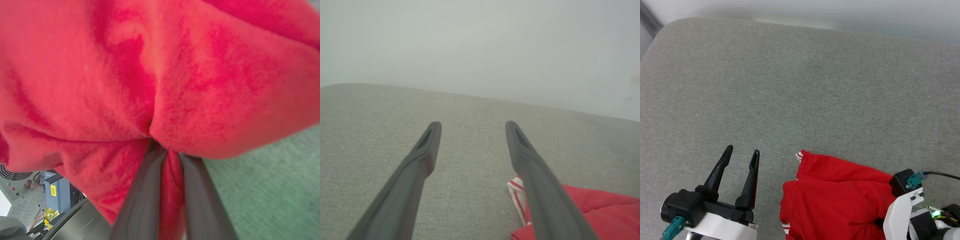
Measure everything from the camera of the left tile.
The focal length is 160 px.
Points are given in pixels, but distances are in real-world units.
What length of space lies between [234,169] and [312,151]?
31 millimetres

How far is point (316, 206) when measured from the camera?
0.062m

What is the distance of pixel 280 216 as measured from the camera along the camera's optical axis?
6.9 centimetres

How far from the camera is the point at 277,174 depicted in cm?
6.5

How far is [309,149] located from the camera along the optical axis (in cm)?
5.9

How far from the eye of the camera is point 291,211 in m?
0.067

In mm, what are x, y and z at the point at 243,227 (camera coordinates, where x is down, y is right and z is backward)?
(54, 41, -78)

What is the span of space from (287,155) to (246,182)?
20 millimetres

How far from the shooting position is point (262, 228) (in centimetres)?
7.5

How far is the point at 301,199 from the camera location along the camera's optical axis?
0.064 meters

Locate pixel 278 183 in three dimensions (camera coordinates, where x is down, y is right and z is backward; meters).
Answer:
(0.027, 0.050, -0.066)

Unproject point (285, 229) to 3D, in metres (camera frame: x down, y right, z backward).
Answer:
(0.051, 0.058, -0.070)

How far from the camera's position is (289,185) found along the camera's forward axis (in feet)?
0.211

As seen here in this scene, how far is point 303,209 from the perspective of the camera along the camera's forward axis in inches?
2.55

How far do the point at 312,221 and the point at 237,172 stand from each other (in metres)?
0.038
